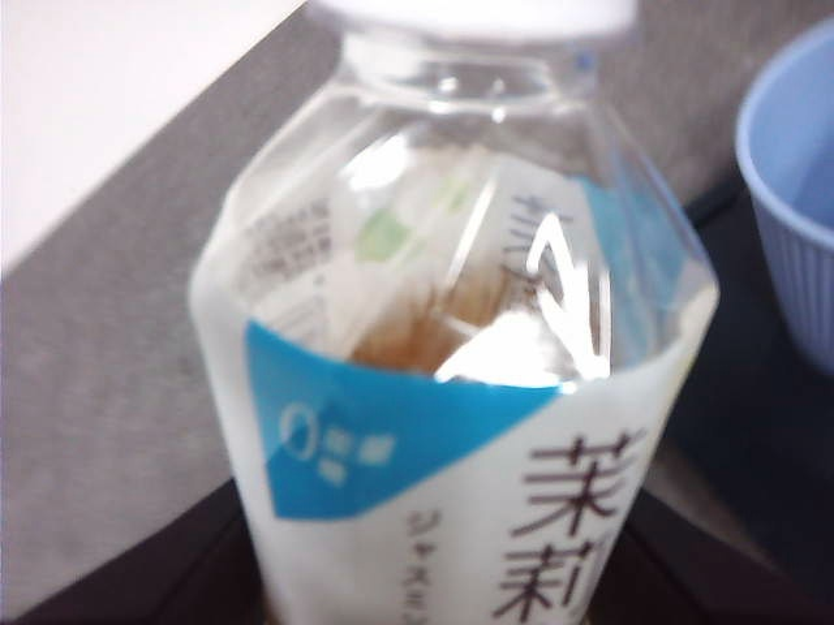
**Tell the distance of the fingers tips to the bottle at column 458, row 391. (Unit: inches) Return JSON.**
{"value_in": 2.9}

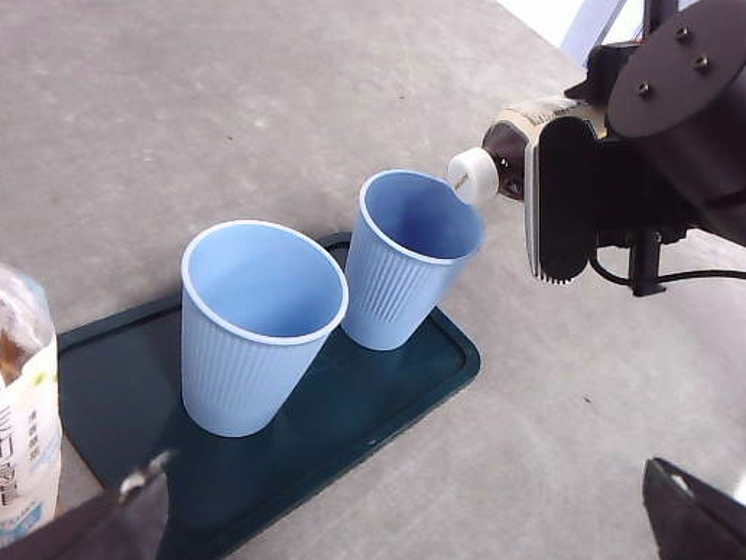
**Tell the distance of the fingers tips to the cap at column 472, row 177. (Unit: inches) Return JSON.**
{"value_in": 11.2}

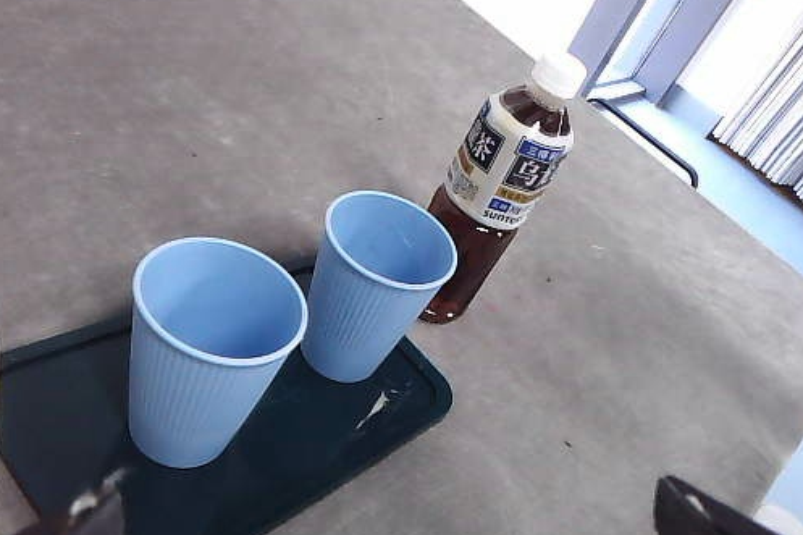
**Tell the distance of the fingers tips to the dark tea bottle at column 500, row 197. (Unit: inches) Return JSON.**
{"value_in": 15.2}

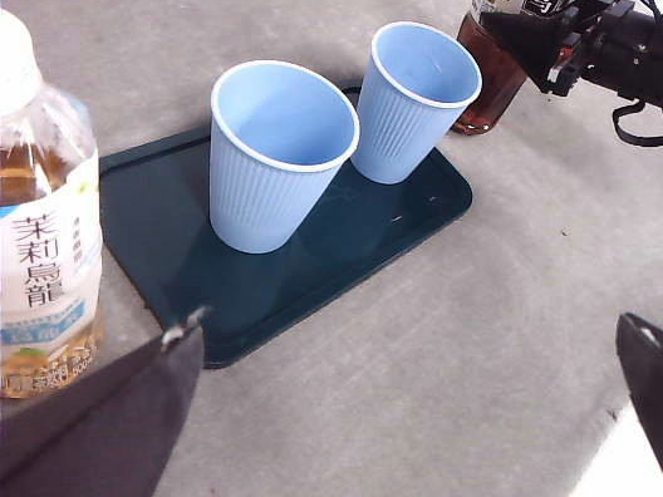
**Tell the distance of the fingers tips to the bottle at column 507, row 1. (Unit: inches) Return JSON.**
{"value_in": 14.6}

